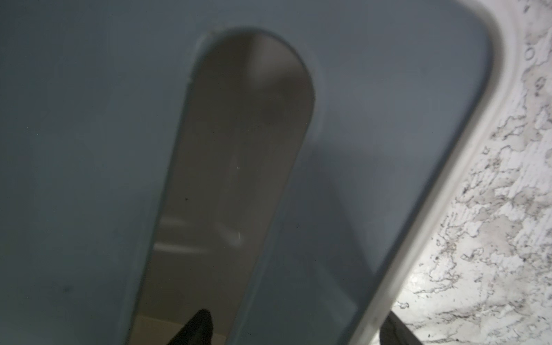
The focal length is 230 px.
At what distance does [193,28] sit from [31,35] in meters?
0.042

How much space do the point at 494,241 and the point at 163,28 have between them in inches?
7.53

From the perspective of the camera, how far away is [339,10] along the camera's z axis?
6.6cm

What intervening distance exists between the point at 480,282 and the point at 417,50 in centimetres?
14.8

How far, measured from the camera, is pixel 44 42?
0.069 meters

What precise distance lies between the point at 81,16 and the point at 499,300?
0.247 m

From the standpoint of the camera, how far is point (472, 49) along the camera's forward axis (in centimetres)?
9.6

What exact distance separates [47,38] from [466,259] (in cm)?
20.8

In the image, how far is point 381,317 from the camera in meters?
0.133

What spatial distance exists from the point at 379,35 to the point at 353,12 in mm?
10

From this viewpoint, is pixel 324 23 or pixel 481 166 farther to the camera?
pixel 481 166

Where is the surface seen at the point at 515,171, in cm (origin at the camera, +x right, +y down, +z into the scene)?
(13.3, -0.1, 12.0)

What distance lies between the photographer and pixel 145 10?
67 millimetres

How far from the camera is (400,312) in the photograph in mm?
141

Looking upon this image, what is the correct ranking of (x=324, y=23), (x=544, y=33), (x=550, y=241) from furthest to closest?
1. (x=550, y=241)
2. (x=544, y=33)
3. (x=324, y=23)

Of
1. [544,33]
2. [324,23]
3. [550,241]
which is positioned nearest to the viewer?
[324,23]

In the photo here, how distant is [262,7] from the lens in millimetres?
67

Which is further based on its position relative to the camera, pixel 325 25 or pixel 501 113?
pixel 501 113

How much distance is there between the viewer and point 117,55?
0.069 m

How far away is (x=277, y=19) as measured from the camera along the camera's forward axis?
0.221ft

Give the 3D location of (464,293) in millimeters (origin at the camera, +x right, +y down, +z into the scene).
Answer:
(124, 75, 139)

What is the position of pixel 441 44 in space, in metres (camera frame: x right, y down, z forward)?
(0.062, -0.045, 0.086)
